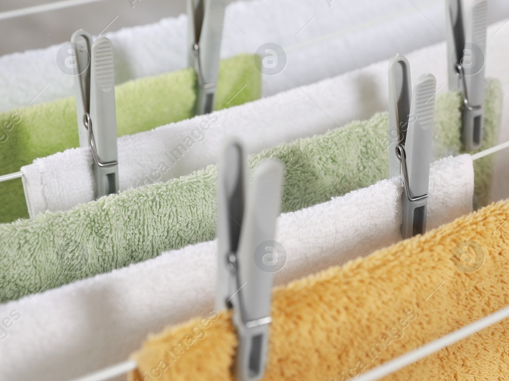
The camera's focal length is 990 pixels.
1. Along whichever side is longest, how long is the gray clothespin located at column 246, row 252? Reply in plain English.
7.4 cm.
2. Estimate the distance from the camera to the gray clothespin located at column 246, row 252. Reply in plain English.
30.2 cm from the camera.
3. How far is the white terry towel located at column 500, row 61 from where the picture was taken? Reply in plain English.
The white terry towel located at column 500, row 61 sits about 50.0 cm away.
